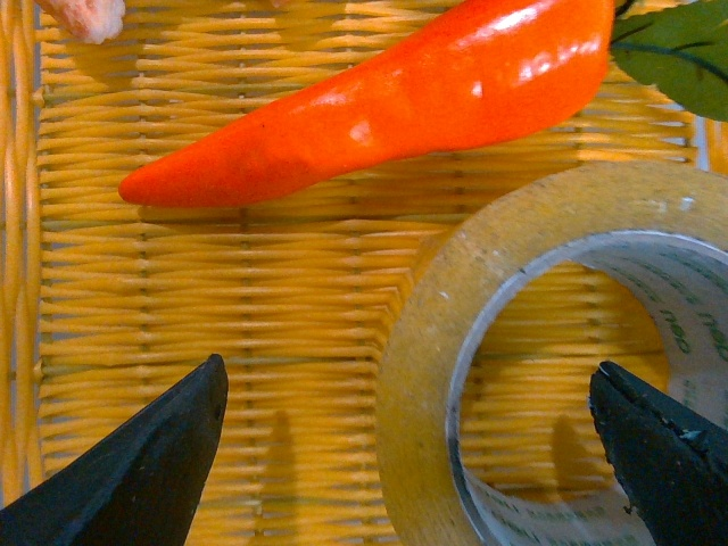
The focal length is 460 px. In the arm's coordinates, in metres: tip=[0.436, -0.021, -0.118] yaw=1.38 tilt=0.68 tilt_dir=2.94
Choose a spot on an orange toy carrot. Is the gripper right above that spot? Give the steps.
Orange toy carrot: pixel (496, 71)
Spot straight below the gripper: (403, 374)
Gap right in the picture ≈ 0.021 m
Gap up in the picture ≈ 0.073 m
Picture right, in the arm's axes = (cos(yaw), sin(yaw)) = (cos(1.38), sin(1.38)) = (0.190, 0.982)
Picture up, in the arm's axes = (-sin(yaw), cos(yaw)) = (-0.982, 0.190)
Move = gap right * picture right + gap up * picture up = 0.021 * (0.190, 0.982) + 0.073 * (-0.982, 0.190) = (-0.068, 0.034) m
Target = tip + move = (0.436, -0.021) + (-0.068, 0.034) = (0.368, 0.013) m
Length of the move = sqrt((-0.068)^2 + 0.034^2) = 0.076 m
Lined up (within 0.02 m)? 0.076 >= 0.02, so no
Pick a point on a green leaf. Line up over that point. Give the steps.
Green leaf: pixel (673, 48)
Spot straight below the gripper: (403, 374)
Gap right in the picture ≈ 0.070 m
Gap up in the picture ≈ 0.085 m
Picture right, in the arm's axes = (cos(yaw), sin(yaw)) = (cos(1.38), sin(1.38)) = (0.190, 0.982)
Picture up, in the arm's axes = (-sin(yaw), cos(yaw)) = (-0.982, 0.190)
Move = gap right * picture right + gap up * picture up = 0.070 * (0.190, 0.982) + 0.085 * (-0.982, 0.190) = (-0.070, 0.085) m
Target = tip + move = (0.436, -0.021) + (-0.070, 0.085) = (0.366, 0.064) m
Length of the move = sqrt((-0.070)^2 + 0.085^2) = 0.110 m
Lined up before moving (within 0.02 m)? 0.110 >= 0.02, so no
